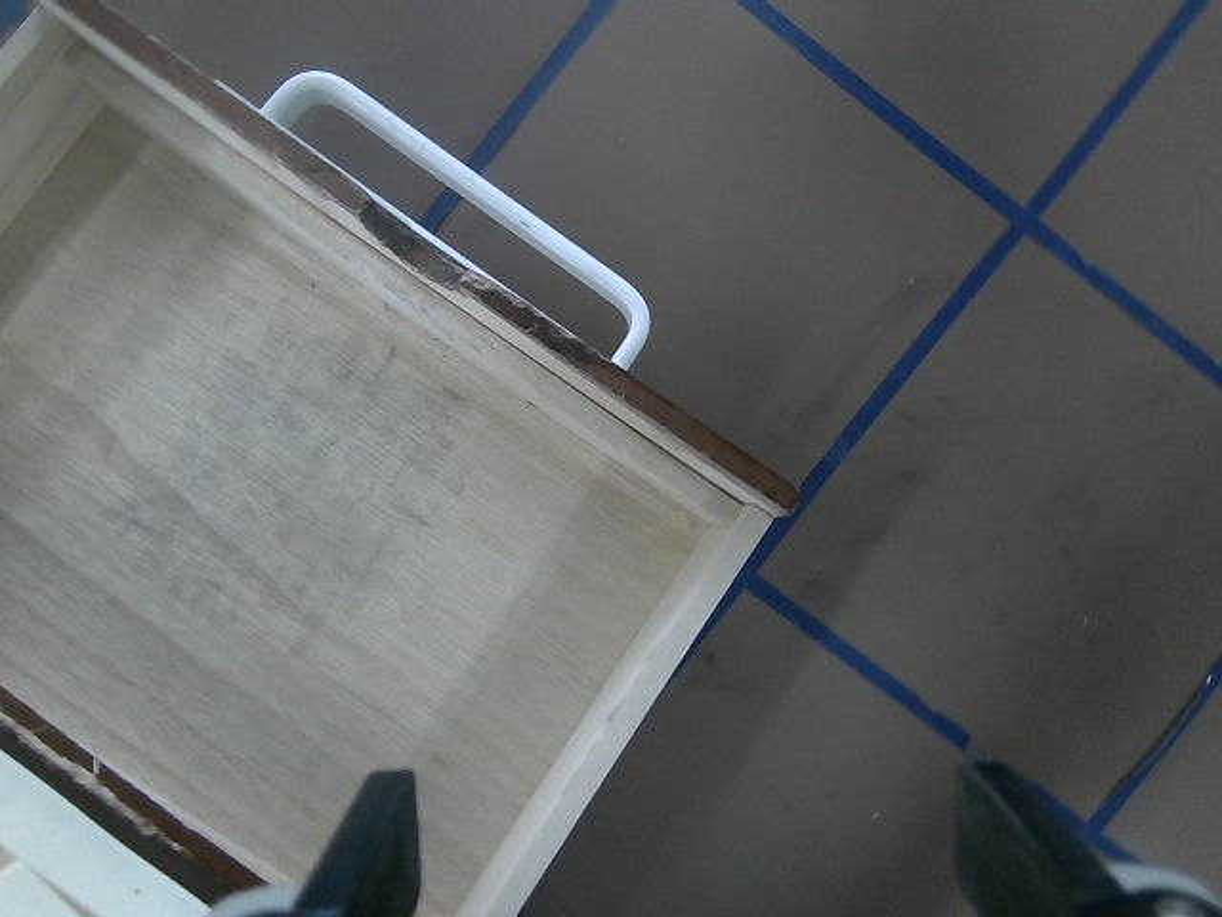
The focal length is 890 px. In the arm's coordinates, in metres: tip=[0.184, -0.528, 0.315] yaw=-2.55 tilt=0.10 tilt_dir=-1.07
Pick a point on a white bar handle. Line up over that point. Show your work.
White bar handle: at (316, 86)
Going straight down, the gripper lands at: (646, 604)
Error right in the picture ≈ -0.117 m
Error up in the picture ≈ 0.198 m
Picture right, in the arm's axes = (cos(yaw), sin(yaw)) = (cos(-2.55), sin(-2.55)) = (-0.830, -0.558)
Picture up, in the arm's axes = (-sin(yaw), cos(yaw)) = (0.558, -0.830)
Move = error right × picture right + error up × picture up = -0.117 × (-0.830, -0.558) + 0.198 × (0.558, -0.830) = (0.208, -0.099) m
New position = tip + move = (0.184, -0.528) + (0.208, -0.099) = (0.392, -0.627) m
Length of the move = √(0.208² + (-0.099)²) = 0.230 m
Lined up to begin with (within 0.02 m)? 0.230 ≥ 0.02, so no
